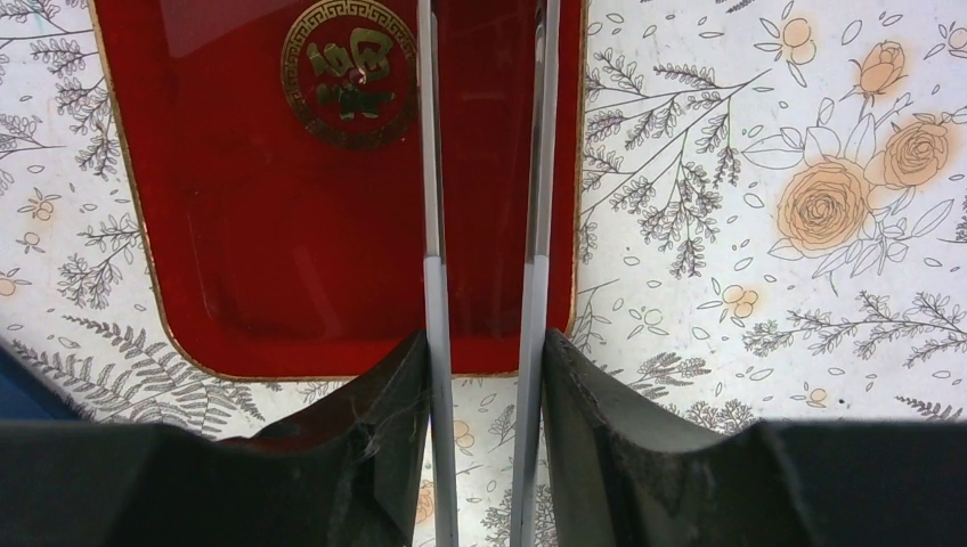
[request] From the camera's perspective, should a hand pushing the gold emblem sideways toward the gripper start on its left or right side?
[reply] left
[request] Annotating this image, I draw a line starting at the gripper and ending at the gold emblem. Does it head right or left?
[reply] left
